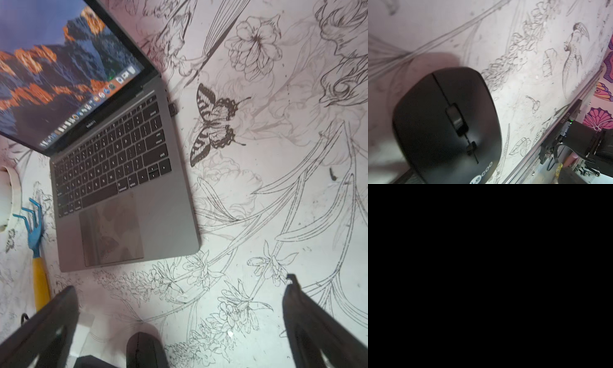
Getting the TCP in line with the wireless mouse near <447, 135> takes 0.022 m left and 0.040 m up.
